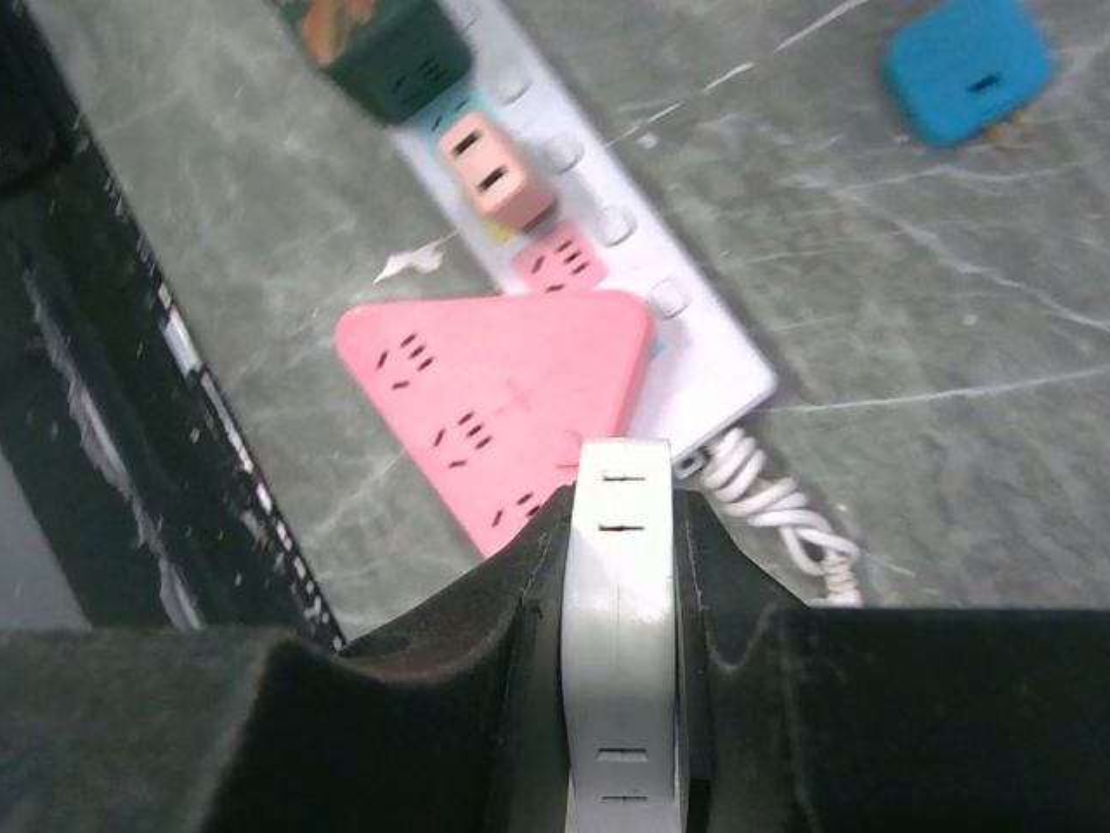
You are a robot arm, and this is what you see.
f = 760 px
Suppose you tipped the photo onto its side so its top edge faced right. Which of the power strip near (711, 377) or the tan plug near (512, 195) would sit nearer the left edge?
Answer:
The power strip.
Would pushing the tan plug near (512, 195) to the left, as seen from the camera, move it toward the power strip?
Answer:
No.
Viewing this image upside down (turned, not mirrored), which side of the blue two-pin plug near (968, 61) is the tan plug near (512, 195) on, left or right?
Answer:
Right.
If the box drawn around the power strip is expanded until it covers the blue two-pin plug near (968, 61) too, which vertical edge of the box stays where it was, the left or right one?
Answer:
Left.
